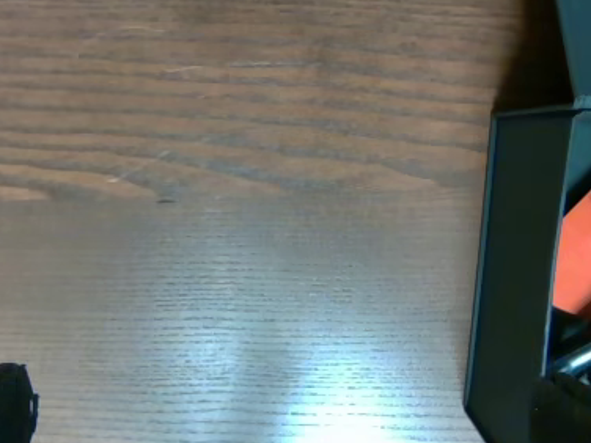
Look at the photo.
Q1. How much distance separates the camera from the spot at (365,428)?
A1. roughly 12.5 inches

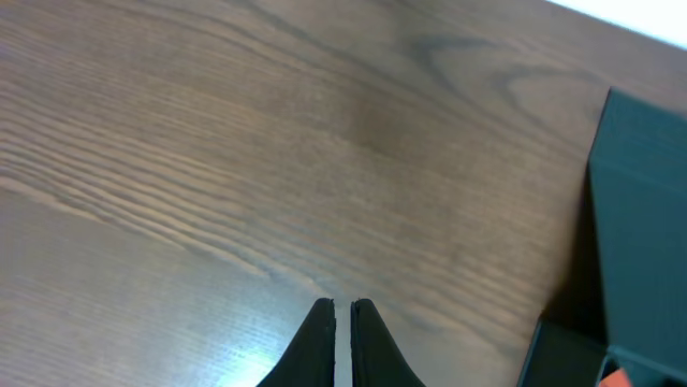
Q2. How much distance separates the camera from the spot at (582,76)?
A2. roughly 13.8 inches

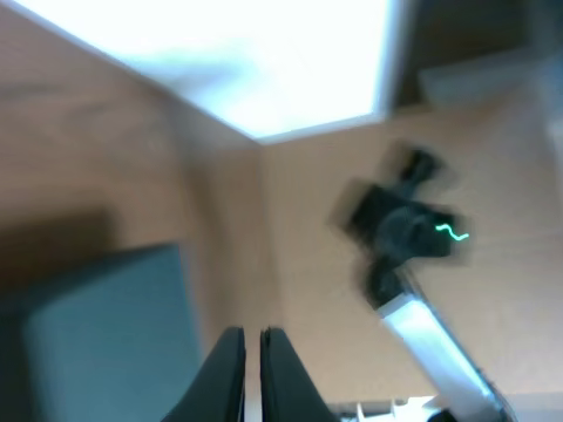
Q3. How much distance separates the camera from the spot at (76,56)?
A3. roughly 15.5 inches

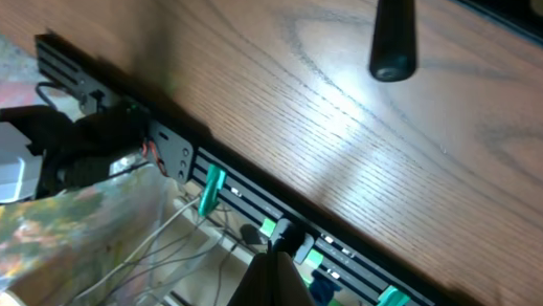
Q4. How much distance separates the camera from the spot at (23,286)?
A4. roughly 54.1 inches

